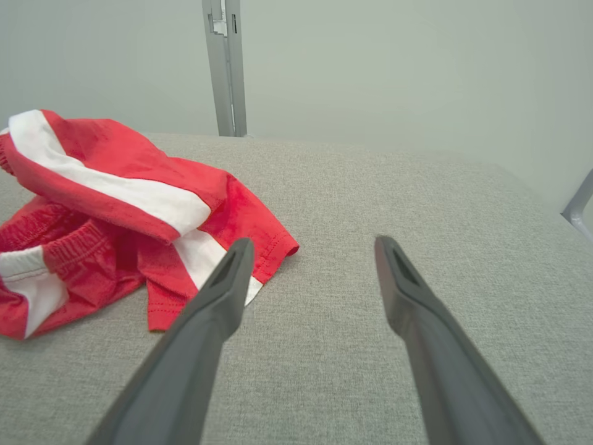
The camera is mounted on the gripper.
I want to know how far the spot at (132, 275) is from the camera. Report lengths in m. approx. 0.214 m
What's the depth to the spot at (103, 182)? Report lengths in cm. approx. 19.9 cm
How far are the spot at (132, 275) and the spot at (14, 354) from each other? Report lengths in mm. approx. 79 mm
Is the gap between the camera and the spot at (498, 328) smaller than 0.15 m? nope
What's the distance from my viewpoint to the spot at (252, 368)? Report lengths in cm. approx. 18.5 cm
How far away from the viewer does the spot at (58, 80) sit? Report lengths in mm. approx. 675 mm
